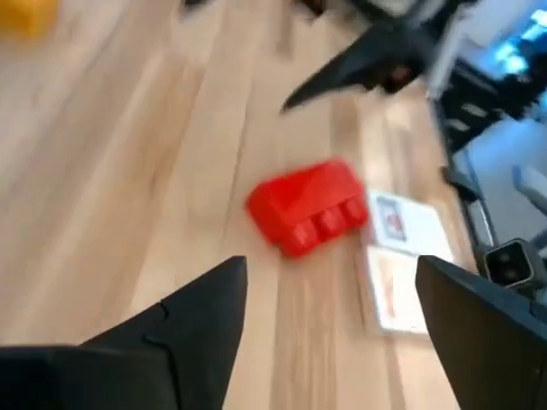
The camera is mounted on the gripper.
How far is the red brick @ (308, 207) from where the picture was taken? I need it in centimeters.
26.6 cm
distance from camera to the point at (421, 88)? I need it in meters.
0.564 m
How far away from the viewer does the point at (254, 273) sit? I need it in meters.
0.253 m
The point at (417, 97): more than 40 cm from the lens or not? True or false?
true
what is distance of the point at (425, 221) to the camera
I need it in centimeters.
34.3 cm
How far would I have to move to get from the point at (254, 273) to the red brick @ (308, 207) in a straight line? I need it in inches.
2.4 in
